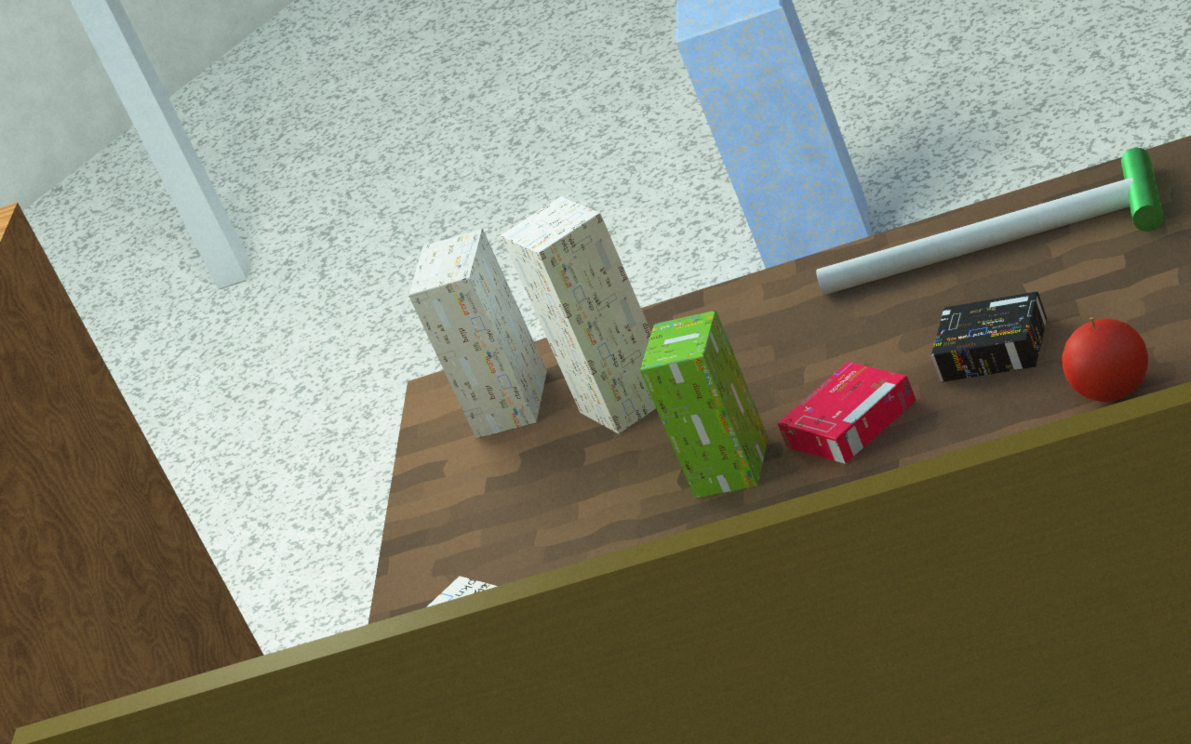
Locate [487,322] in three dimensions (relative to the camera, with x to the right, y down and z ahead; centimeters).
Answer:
(-9.8, -4.5, 255.2)

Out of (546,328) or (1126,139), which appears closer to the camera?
(546,328)

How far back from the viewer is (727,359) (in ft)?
7.786

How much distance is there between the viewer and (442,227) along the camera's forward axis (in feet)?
17.211

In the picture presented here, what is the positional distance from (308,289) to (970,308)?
292.9 centimetres

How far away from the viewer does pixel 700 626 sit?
65.40 inches

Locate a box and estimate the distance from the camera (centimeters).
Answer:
(704, 405), 234.3 centimeters

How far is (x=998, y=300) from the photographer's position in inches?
95.60

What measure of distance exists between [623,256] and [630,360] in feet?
7.773

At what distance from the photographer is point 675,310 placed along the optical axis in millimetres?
2689

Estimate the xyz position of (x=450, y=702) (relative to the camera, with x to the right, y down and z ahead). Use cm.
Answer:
(-8.7, 19.9, 169.6)

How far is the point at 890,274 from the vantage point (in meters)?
2.584

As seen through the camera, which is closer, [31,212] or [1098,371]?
[1098,371]

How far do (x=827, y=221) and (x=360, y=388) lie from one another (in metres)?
0.872

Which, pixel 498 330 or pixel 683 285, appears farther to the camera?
pixel 683 285

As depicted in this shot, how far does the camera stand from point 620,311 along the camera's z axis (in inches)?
98.41

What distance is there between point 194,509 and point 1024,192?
235.6cm

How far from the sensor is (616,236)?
4953mm
